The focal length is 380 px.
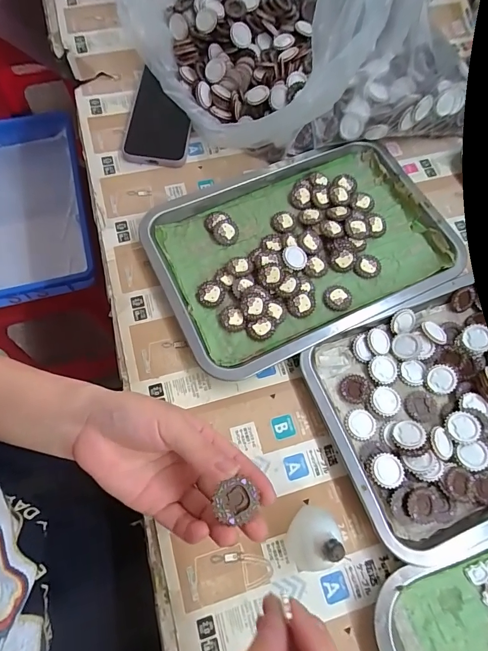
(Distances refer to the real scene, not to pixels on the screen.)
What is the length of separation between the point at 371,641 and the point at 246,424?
19.2 cm

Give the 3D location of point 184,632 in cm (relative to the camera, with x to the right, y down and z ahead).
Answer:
(-4.6, 23.8, 29.6)

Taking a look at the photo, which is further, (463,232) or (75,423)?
(463,232)

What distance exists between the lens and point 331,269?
414mm

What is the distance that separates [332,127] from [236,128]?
0.376ft

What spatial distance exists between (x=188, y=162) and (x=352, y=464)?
38.2 centimetres

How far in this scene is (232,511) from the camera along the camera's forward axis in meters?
0.226

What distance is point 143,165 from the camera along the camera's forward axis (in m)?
0.459

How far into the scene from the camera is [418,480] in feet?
1.101

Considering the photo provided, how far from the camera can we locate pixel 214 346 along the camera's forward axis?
37.8 centimetres

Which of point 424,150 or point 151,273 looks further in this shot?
point 424,150

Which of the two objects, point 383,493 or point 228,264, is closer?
point 383,493

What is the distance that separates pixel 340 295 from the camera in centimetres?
40.0

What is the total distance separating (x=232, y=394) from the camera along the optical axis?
1.200ft

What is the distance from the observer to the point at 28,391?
26.0 cm

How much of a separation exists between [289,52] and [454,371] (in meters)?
0.442

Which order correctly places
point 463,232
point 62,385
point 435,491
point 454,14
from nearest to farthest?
1. point 62,385
2. point 435,491
3. point 463,232
4. point 454,14

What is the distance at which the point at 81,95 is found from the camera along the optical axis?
0.503 m

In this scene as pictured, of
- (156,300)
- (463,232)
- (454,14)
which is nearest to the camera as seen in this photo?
(156,300)

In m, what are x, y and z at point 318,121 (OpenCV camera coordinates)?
(0.086, -0.237, 0.442)

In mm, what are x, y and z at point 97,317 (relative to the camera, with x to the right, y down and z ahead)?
(-276, -15, 721)

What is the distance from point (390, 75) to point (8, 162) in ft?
2.333

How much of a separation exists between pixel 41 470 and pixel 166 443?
0.172 meters
